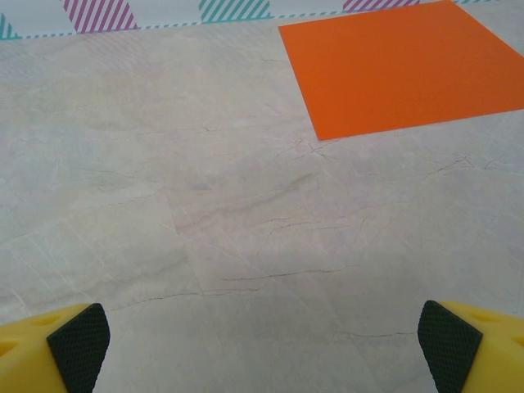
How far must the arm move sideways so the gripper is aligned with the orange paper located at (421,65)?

14.2 centimeters right, roughly.

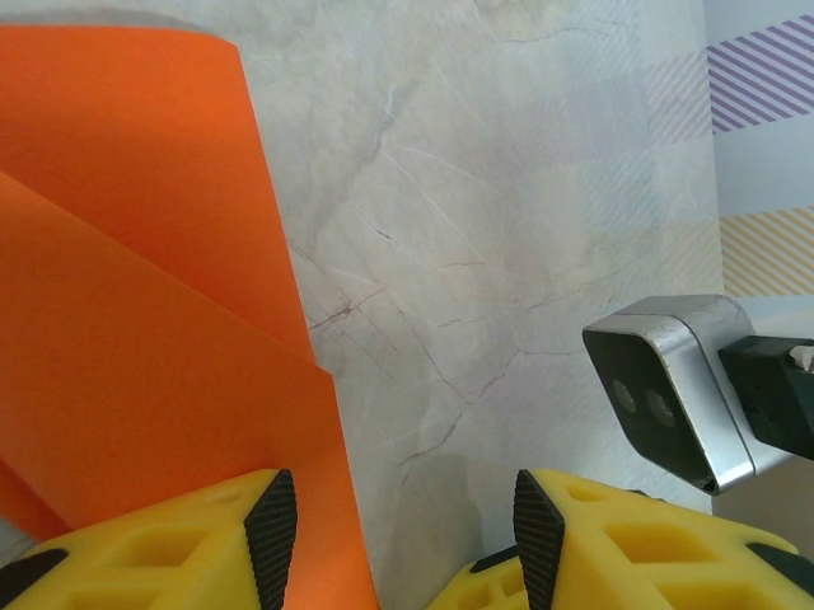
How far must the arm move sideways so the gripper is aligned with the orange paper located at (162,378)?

3.9 centimeters left, roughly.

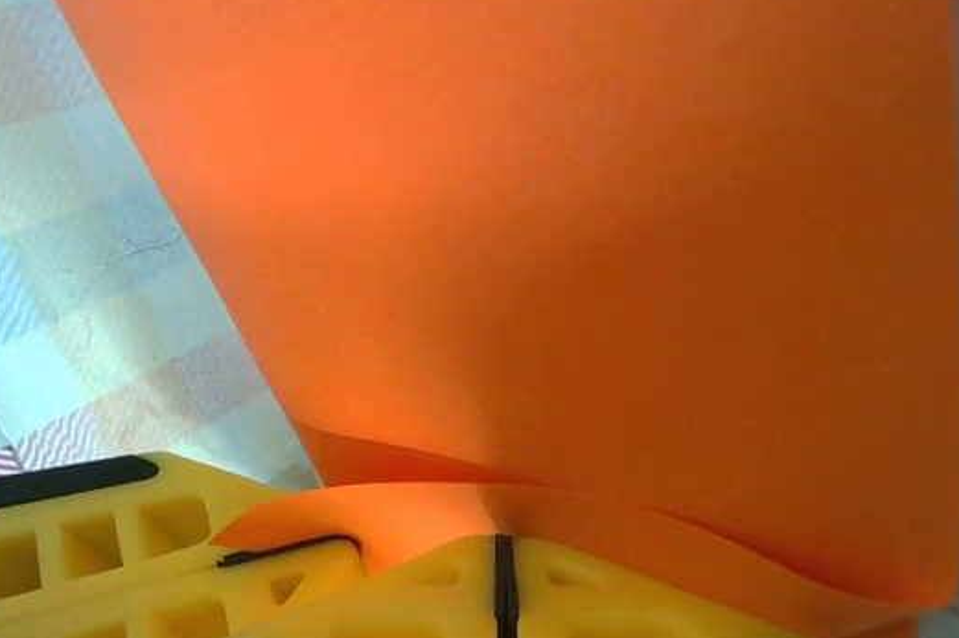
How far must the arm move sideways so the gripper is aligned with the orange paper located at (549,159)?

0.3 centimeters right, roughly.

